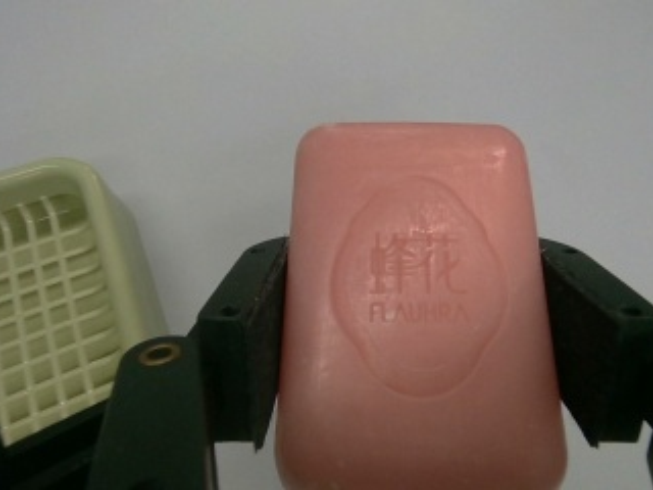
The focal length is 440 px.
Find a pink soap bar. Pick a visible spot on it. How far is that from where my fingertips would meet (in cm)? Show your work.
Where the fingertips would meet: pixel (399, 274), depth ≈ 11.4 cm
Pink soap bar: pixel (419, 403), depth ≈ 7.5 cm
Ahead = object depth − fingertip depth = 7.5 − 11.4 = -3.9 cm
Right of the fingertips ≈ 0.0 cm
Down from the fingertips ≈ 1.9 cm
Distance = √(ahead² + right² + down²) = √((-3.9)² + 0.0² + 1.9²) = 4.3 cm
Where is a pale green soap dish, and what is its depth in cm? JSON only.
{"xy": [43, 305], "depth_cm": 16.5}
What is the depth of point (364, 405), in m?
0.07
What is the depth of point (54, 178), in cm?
17.7
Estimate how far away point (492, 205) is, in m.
0.09
